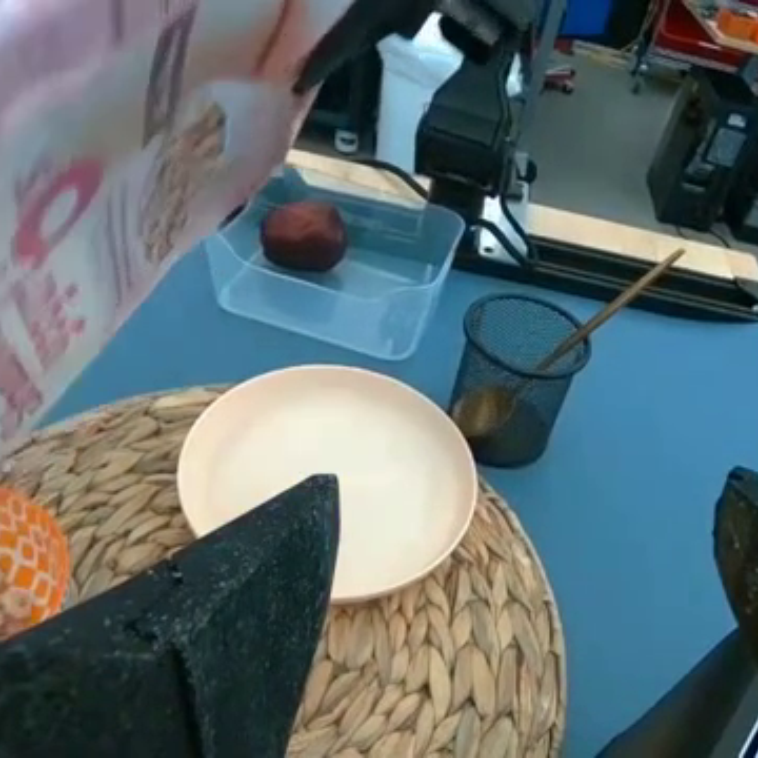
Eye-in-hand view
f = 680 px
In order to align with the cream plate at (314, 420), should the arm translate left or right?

left

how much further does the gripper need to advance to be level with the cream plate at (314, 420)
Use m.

0.339

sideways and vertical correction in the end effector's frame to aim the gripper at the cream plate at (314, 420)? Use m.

left: 0.109, down: 0.134

